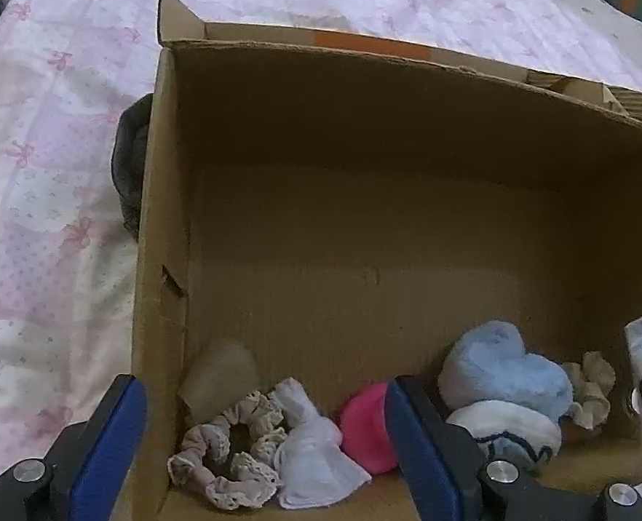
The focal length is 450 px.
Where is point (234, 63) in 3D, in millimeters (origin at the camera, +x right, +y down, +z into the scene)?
(-33, -78, 163)

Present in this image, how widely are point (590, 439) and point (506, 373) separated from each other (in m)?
0.12

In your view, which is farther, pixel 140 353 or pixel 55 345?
pixel 55 345

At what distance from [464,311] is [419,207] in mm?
68

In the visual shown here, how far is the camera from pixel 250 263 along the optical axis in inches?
9.53

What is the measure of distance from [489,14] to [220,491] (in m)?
0.80

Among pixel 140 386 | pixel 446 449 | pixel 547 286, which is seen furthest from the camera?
pixel 547 286

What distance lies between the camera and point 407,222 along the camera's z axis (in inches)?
10.41

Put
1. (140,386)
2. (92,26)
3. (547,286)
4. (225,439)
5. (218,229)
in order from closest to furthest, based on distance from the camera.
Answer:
(140,386)
(225,439)
(218,229)
(547,286)
(92,26)

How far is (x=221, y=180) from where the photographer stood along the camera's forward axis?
0.25m

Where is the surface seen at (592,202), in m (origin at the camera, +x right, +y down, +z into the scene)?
(0.197, -0.041, 0.278)

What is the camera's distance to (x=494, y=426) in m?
0.18

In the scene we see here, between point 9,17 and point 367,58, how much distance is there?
1.296ft

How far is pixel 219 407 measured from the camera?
21.1 cm

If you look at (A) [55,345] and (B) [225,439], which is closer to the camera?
(B) [225,439]

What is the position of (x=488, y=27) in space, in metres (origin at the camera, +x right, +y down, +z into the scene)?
(0.274, -0.363, 0.606)

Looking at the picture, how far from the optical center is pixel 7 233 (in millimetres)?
243

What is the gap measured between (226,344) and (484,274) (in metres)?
0.16

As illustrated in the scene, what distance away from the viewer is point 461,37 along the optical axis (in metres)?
0.56

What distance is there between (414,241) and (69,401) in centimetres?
22.0

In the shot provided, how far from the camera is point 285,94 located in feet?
0.61

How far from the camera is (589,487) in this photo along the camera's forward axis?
6.41 inches

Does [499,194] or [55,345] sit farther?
[499,194]
